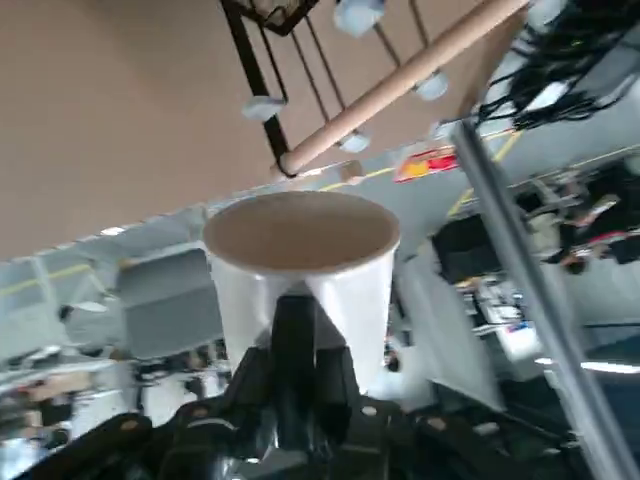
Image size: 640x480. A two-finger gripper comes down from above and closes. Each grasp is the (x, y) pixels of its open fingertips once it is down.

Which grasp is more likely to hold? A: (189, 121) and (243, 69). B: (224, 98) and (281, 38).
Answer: B

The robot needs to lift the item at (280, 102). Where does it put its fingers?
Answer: [[234, 92], [273, 47]]

